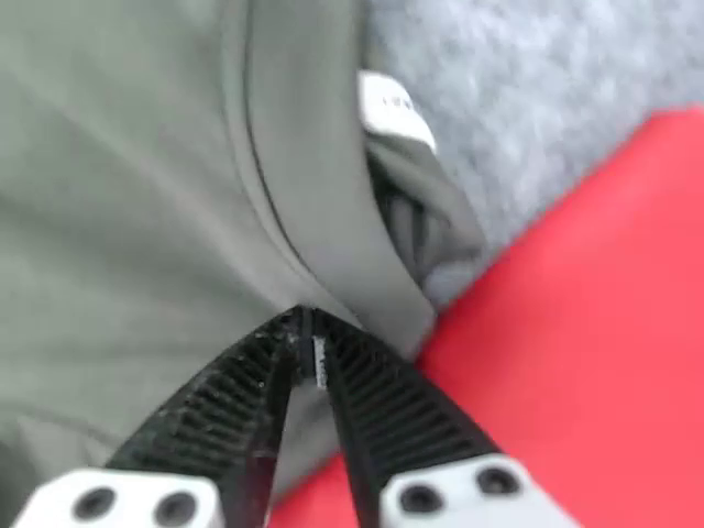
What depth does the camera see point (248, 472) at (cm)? 8.6cm
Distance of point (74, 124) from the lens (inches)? 4.3in
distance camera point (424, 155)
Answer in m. 0.106m
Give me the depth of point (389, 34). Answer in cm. 10.5cm
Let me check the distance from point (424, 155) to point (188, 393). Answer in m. 0.068m
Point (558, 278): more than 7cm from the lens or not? Yes
